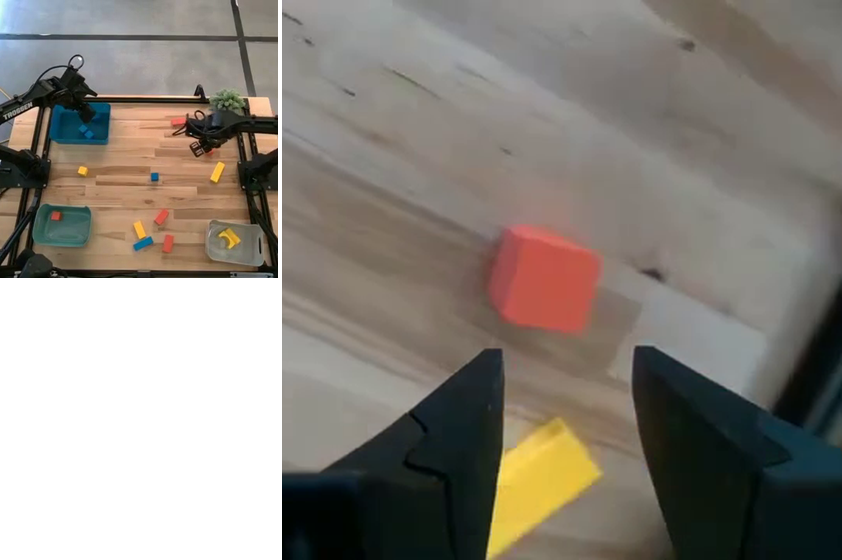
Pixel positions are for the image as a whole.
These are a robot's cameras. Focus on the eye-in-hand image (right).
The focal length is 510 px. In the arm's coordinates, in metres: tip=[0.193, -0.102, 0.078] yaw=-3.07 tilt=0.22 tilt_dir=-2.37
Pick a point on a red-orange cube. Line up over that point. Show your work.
Red-orange cube: pixel (546, 280)
Where the gripper would land: (527, 296)
Gap right in the image ≈ 0.007 m
Gap up in the image ≈ 0.004 m
Image right, in the arm's axes = (cos(yaw), sin(yaw)) = (cos(-3.07), sin(-3.07)) = (-0.997, -0.072)
Image up, in the arm's axes = (-sin(yaw), cos(yaw)) = (0.072, -0.997)
Move = gap right * image right + gap up * image up = 0.007 * (-0.997, -0.072) + 0.004 * (0.072, -0.997) = (-0.007, -0.004) m
Target = tip + move = (0.193, -0.102) + (-0.007, -0.004) = (0.186, -0.106) m
Distance to move = sqrt((-0.007)^2 + (-0.004)^2) = 0.008 m
Lined up to begin with (within 0.02 m)? 0.008 < 0.02, so yes
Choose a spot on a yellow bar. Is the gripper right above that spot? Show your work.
Yellow bar: pixel (533, 468)
Where the gripper would land: (527, 296)
Gap right in the image ≈ 0.005 m
Gap up in the image ≈ -0.078 m
Image right, in the arm's axes = (cos(yaw), sin(yaw)) = (cos(-3.07), sin(-3.07)) = (-0.997, -0.072)
Image up, in the arm's axes = (-sin(yaw), cos(yaw)) = (0.072, -0.997)
Move = gap right * image right + gap up * image up = 0.005 * (-0.997, -0.072) + (-0.078) * (0.072, -0.997) = (-0.011, 0.077) m
Target = tip + move = (0.193, -0.102) + (-0.011, 0.077) = (0.182, -0.025) m
Distance to move = sqrt((-0.011)^2 + 0.077^2) = 0.078 m
Lined up (within 0.02 m)? 0.078 >= 0.02, so no
